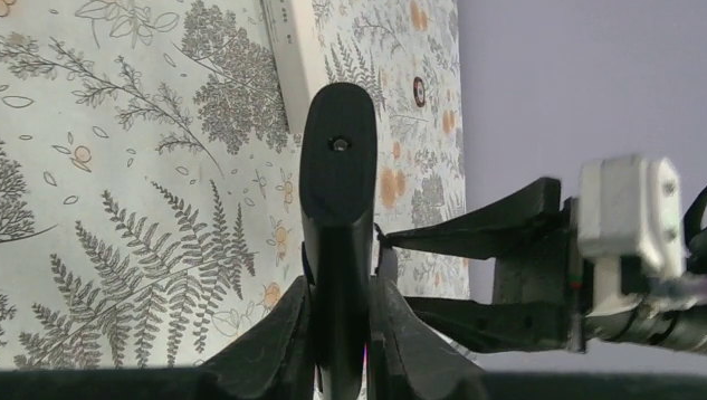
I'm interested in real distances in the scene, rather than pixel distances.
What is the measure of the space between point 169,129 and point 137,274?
0.258 ft

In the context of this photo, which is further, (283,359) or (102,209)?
(102,209)

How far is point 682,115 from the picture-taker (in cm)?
74.9

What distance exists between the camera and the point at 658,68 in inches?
30.09

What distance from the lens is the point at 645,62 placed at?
77.3cm

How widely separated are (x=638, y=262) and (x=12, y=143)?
24.8 cm

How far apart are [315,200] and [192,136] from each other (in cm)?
20.7

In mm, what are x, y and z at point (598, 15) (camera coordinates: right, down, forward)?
(403, -304, 804)

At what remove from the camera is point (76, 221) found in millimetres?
209

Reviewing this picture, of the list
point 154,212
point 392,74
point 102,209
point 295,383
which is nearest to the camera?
point 295,383

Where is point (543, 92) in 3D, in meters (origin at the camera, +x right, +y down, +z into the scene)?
(0.329, -0.186, 0.841)

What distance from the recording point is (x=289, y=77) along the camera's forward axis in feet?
1.146

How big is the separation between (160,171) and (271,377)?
206 millimetres

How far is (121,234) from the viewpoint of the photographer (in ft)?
0.748

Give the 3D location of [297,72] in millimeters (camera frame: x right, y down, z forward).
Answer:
(-40, -90, 345)

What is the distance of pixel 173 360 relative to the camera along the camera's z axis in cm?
25.1

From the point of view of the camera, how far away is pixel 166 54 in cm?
26.2

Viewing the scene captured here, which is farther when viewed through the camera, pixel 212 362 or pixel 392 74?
pixel 392 74

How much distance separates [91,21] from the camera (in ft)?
0.730

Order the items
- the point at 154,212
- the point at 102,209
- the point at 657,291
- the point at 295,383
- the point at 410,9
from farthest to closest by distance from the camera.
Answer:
1. the point at 410,9
2. the point at 154,212
3. the point at 102,209
4. the point at 657,291
5. the point at 295,383

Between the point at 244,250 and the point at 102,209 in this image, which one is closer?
the point at 102,209

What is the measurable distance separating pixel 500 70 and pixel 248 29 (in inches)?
25.59

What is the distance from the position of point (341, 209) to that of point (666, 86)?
85.4 cm
